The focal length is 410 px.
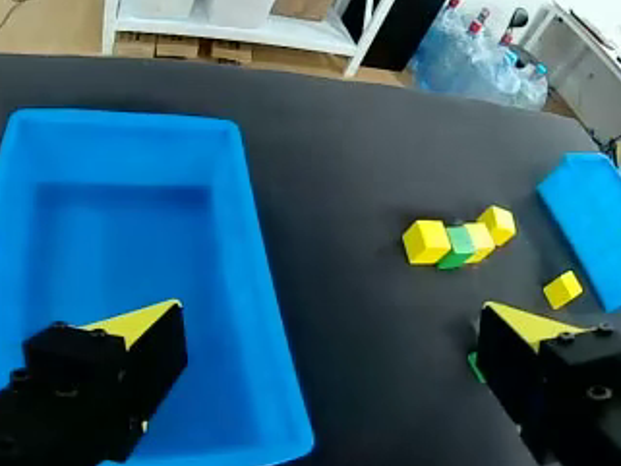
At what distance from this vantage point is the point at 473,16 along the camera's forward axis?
6.713 feet

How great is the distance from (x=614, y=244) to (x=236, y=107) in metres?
0.488

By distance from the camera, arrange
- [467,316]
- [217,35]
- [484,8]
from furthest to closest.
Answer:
[484,8] → [217,35] → [467,316]

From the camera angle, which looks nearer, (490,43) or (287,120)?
(287,120)

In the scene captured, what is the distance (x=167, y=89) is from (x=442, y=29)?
1758 millimetres

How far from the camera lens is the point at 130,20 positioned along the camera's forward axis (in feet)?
4.100

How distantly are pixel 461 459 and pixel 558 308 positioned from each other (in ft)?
0.760

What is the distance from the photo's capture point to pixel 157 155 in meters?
0.284

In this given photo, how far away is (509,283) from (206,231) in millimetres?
315

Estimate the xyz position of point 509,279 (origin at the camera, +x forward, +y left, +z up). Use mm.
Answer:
(408, -215, -58)

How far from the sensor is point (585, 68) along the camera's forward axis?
2.217 metres

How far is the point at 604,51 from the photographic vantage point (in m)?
1.623

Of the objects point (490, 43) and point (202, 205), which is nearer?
point (202, 205)

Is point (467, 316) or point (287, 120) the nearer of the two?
point (467, 316)

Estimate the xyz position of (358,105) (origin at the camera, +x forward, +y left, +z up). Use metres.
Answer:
(0.473, -0.058, 0.154)

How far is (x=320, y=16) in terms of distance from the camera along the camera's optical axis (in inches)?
63.72

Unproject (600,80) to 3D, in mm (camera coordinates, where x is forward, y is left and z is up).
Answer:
(2134, -2003, 962)

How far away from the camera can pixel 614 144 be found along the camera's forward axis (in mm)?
1549

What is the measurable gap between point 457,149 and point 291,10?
4.505 ft

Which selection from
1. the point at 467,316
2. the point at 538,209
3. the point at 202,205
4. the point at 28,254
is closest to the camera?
the point at 28,254

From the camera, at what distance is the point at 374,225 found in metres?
0.379

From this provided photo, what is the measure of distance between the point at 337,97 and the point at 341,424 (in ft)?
1.174

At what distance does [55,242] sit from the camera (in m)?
0.254
